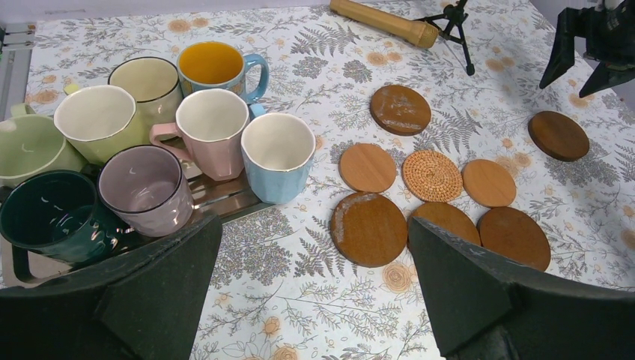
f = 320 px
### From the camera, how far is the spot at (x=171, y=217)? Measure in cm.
38.1cm

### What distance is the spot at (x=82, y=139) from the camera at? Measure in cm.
34.4cm

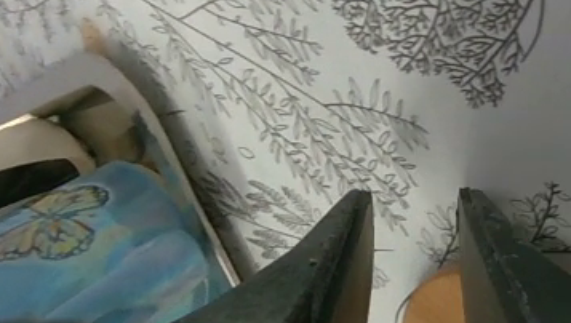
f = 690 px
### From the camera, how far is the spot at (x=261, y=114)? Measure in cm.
20.1cm

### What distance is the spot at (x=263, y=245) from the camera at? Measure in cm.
24.4cm

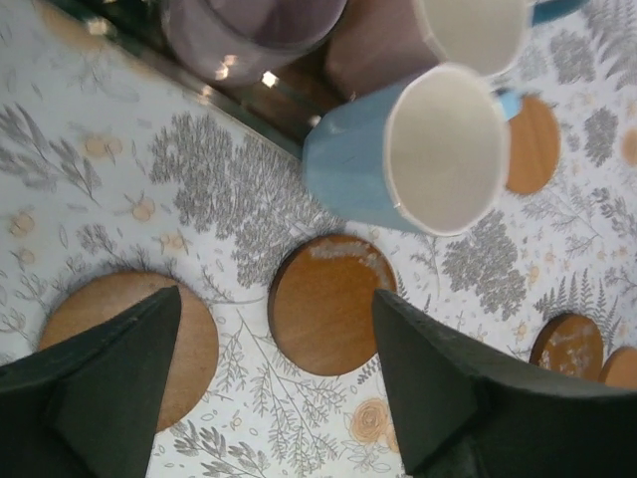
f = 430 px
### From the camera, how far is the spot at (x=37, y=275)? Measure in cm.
23.7cm

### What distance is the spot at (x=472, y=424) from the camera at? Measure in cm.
6.9cm

